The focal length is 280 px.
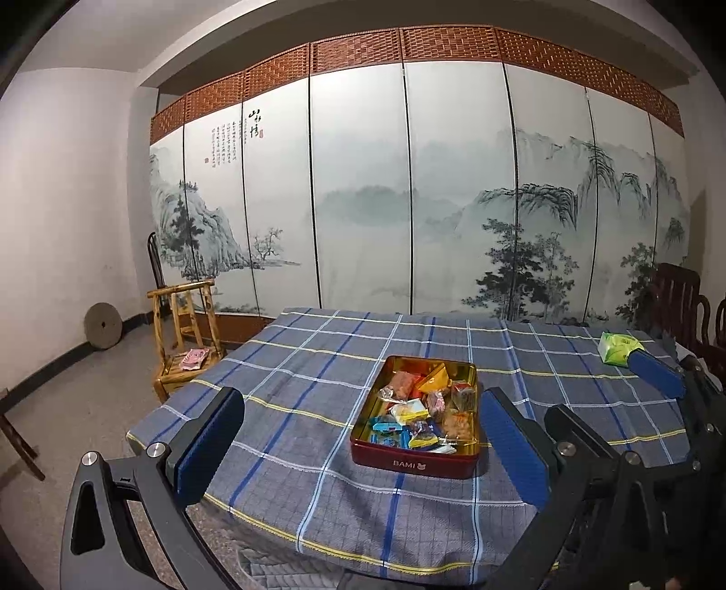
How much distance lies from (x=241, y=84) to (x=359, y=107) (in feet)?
2.882

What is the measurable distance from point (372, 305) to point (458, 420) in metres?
1.087

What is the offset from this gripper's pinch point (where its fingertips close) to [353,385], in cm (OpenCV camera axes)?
(-1.6, 11.7, 40.5)

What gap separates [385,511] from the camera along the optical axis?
0.274 meters

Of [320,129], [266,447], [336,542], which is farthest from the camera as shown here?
[320,129]

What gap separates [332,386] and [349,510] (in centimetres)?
27.7

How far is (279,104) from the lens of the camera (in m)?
1.204

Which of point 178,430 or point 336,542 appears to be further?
point 178,430

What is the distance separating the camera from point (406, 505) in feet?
0.909

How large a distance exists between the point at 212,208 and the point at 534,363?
73.56 inches

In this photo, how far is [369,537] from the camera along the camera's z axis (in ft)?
0.786

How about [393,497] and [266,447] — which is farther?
[266,447]

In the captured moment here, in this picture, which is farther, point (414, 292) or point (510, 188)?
point (414, 292)

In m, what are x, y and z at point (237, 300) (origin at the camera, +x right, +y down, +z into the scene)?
(-0.838, -0.057, 1.761)

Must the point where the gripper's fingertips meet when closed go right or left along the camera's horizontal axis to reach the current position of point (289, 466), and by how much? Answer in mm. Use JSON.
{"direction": "left", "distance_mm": 103}

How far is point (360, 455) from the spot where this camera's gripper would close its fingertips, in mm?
270

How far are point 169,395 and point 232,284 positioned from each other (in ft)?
2.860

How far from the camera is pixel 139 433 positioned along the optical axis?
35.8cm

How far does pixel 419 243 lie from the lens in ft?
4.179

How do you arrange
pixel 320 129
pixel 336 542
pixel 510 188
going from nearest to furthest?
pixel 336 542
pixel 510 188
pixel 320 129

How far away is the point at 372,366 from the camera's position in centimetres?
60.3

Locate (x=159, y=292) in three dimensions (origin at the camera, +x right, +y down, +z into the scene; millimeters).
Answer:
(-1076, -89, 1210)

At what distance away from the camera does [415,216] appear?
4.048ft

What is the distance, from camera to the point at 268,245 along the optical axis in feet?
5.052

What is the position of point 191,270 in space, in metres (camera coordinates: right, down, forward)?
(-1.248, -0.278, 1.766)

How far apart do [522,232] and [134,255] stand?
11.309 ft

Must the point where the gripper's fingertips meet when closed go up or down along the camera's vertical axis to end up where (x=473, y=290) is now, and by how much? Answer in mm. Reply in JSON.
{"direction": "up", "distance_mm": 123}
